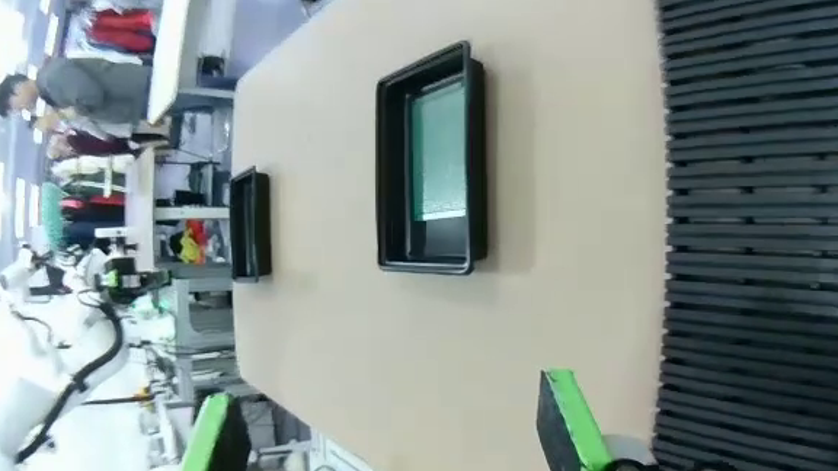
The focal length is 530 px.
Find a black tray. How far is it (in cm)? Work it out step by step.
Position in the image: (432, 221)
Opposite edges: (432, 55), (432, 272)
Size in pixels = 272 − 55 = 217 px
Actual size ≈ 19.2 cm
Distance from the camera = focal length × actual size ÷ size in pixels = 530 × 19.2 ÷ 217 = 46.9 cm
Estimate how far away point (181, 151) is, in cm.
491.5
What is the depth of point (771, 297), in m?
0.229
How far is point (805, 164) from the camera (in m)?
0.210
